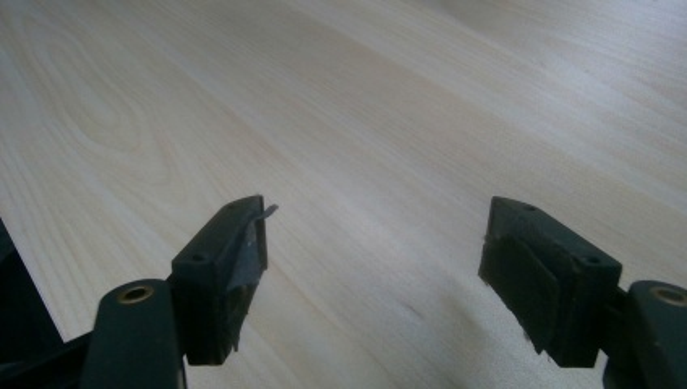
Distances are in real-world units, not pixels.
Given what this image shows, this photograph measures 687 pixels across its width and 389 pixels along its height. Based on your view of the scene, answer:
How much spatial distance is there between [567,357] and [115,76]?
245 mm

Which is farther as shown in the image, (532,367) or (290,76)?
(290,76)

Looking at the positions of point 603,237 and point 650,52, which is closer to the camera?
point 603,237

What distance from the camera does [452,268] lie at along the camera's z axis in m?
0.133

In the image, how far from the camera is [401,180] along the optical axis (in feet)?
0.504

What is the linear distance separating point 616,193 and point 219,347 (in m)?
0.157

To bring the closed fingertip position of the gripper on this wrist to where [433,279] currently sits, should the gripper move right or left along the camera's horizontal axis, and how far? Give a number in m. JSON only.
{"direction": "right", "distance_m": 0.025}

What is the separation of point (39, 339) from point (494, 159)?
0.196 meters

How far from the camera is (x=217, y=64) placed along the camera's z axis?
20.3 cm

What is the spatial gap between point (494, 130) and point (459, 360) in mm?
102

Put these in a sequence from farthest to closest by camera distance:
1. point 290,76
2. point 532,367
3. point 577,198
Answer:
point 290,76, point 577,198, point 532,367

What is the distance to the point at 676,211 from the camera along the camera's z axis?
13.6 cm

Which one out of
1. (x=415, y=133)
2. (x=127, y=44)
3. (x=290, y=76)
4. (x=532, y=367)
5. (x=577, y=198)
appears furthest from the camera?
(x=127, y=44)

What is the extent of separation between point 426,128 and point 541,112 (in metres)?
0.055

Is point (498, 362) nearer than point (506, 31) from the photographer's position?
Yes

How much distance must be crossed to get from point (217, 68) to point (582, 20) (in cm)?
20.7

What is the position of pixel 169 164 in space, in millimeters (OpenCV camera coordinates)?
(-84, -14, 170)

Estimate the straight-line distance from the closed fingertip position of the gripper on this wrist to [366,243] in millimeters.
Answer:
31

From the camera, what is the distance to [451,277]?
131 mm

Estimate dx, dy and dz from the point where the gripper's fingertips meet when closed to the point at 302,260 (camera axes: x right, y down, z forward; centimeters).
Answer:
(-2.5, 2.0, 2.7)

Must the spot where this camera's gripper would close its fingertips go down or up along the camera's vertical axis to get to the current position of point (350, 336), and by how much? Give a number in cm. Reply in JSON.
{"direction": "down", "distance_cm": 4.4}

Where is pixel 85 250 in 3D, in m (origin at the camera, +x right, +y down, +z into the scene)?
(-0.111, 0.024, 0.150)

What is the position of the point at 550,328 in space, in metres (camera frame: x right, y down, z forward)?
(0.043, 0.028, 0.073)

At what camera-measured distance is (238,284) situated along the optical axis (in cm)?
7.6

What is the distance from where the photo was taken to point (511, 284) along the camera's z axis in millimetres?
87

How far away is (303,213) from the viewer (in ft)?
0.492

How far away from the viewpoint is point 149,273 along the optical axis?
142 millimetres
